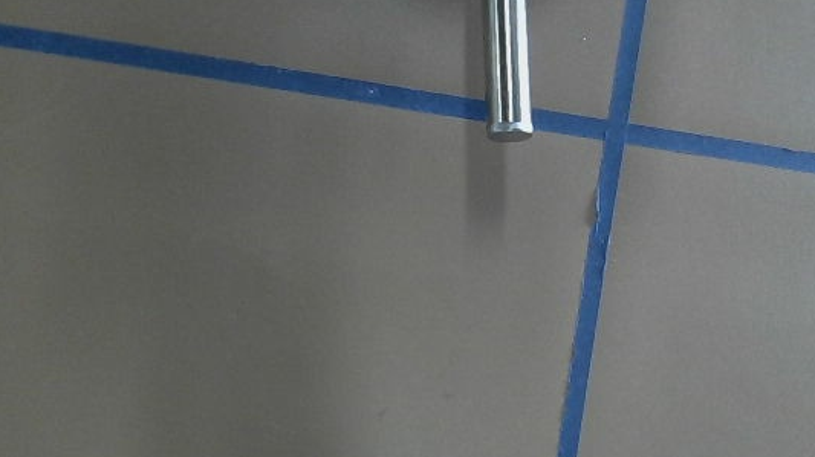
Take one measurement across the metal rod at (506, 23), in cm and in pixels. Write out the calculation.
Physical size ≈ 1.6 cm
Endpoints: (487, 24), (526, 22)
Apparent size = √((526 - 487)² + (24 - 22)²) = 39 px
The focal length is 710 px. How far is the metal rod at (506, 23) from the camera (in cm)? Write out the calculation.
Depth = focal length · physical size / apparent size = 710 · 1.6 / 39 = 29.1 cm
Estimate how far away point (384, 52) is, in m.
0.33
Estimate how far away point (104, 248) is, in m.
0.33
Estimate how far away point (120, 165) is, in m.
0.32
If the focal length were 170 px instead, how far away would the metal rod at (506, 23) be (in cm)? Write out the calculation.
Depth = focal length · physical size / apparent size = 170 · 1.6 / 39 = 7.0 cm
